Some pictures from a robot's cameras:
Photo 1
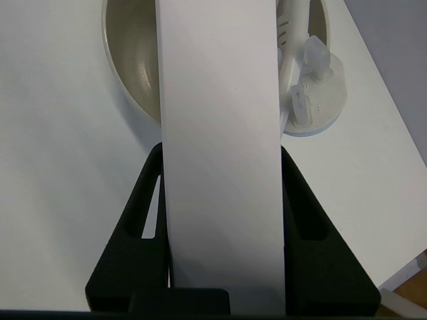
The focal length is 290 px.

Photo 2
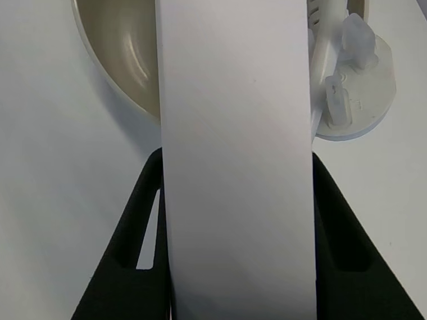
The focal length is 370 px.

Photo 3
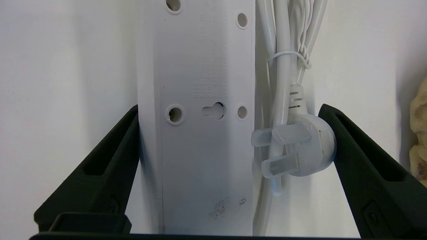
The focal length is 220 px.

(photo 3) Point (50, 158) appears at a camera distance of 5 inches.
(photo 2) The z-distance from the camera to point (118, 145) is 8 inches.
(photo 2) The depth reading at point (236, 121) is 3 inches.
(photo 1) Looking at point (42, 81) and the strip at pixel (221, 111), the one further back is point (42, 81).
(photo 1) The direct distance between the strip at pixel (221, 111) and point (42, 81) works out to 6 inches.
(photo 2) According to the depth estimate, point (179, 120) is 3 inches from the camera.
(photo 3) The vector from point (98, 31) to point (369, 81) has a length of 7 inches.
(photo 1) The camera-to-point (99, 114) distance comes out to 7 inches.
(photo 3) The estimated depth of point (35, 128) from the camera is 5 inches.
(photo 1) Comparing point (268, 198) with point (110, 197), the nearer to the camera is point (268, 198).
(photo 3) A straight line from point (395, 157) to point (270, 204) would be 4 inches long.
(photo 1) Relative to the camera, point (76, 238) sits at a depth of 7 inches.
